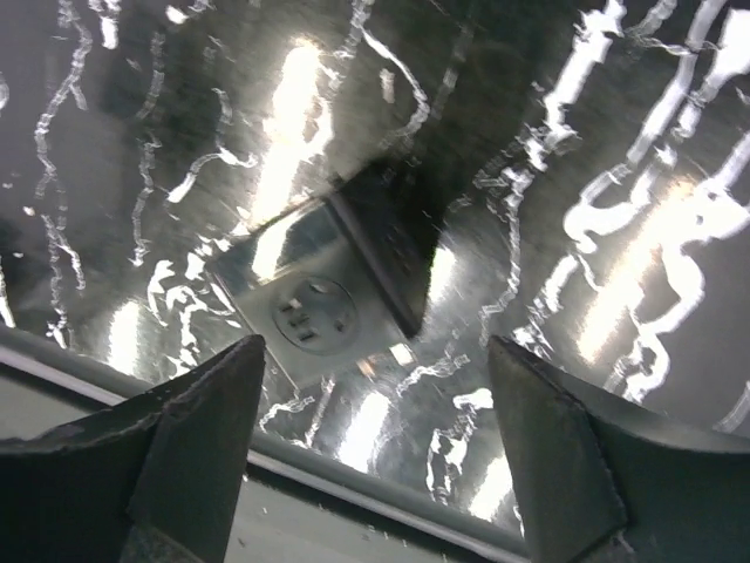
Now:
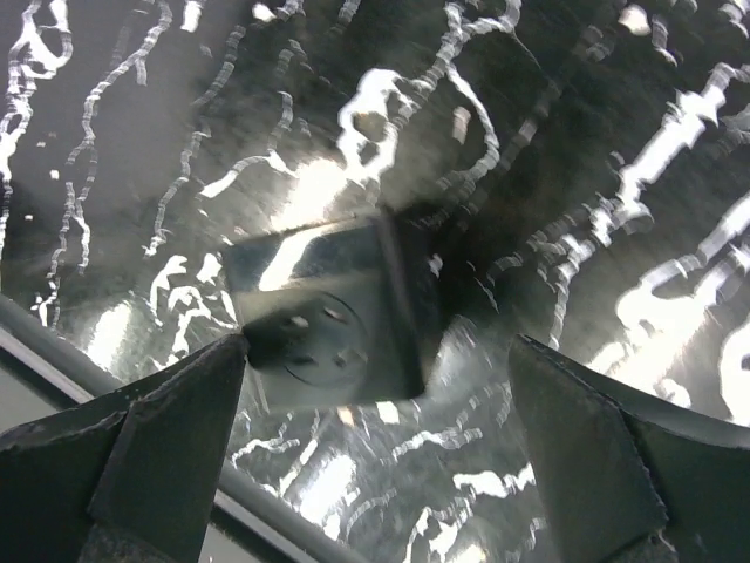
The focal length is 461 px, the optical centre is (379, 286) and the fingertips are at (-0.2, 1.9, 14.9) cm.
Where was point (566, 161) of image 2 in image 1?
[491, 100]
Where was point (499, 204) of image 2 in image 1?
[439, 153]
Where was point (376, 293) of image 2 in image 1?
[349, 261]
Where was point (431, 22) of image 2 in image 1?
out of view
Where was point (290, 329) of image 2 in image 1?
[288, 312]
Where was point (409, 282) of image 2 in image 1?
[375, 243]
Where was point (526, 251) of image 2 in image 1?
[472, 190]
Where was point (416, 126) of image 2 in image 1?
[345, 95]
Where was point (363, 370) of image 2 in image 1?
[358, 329]
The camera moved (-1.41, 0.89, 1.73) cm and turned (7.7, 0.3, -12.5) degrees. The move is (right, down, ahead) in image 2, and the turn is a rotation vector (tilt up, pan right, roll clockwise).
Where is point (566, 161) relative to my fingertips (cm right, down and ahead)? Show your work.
Match in image 1: (491, 100)
Lens distortion: small
Corrected for the turn = (491, 100) rotated by (-7.7, -0.3, 12.5) degrees = (514, 195)
Disparity in x = 514 − 566 = -52 px
Pixels from centre = 514 − 379 = 135 px
Depth = (focal length × move right − pixels from centre × move ahead) ÷ disparity = (461 × (-1.41) − 135 × 1.73) ÷ (-52) = (-650.01 − 233.55) ÷ (-52) = -883.56 ÷ (-52) = 17.0 cm
Right of the camera = (x − centre x) × depth ÷ focal length = (566 − 379) × 17.0 ÷ 461 = 6.9 cm
Down from the camera = (y − centre y) × depth ÷ focal length = (161 − 286) × 17.0 ÷ 461 = -4.6 cm
From the fingertips = (right, down, depth) − fingertips = (6.9, -4.6, 17.0) − (-0.2, 1.9, 14.9) = (7.1, -6.5, 2.1) cm
Would closing now pinch that exact spot? no
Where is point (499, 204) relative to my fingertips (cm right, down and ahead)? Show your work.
Match in image 1: (439, 153)
Lens distortion: small
Corrected for the turn = (439, 153) rotated by (-7.7, -0.3, 12.5) degrees = (455, 233)
Disparity in x = 455 − 499 = -44 px
Pixels from centre = 455 − 379 = 76 px
Depth = (focal length × move right − pixels from centre × move ahead) ÷ disparity = (461 × (-1.41) − 76 × 1.73) ÷ (-44) = (-650.01 − 131.48) ÷ (-44) = -781.49 ÷ (-44) = 17.8 cm
Right of the camera = (x − centre x) × depth ÷ focal length = (499 − 379) × 17.8 ÷ 461 = 4.6 cm
Down from the camera = (y − centre y) × depth ÷ focal length = (204 − 286) × 17.8 ÷ 461 = -3.2 cm
From the fingertips = (right, down, depth) − fingertips = (4.6, -3.2, 17.8) − (-0.2, 1.9, 14.9) = (4.8, -5.1, 2.9) cm
Would closing now pinch that exact spot? no
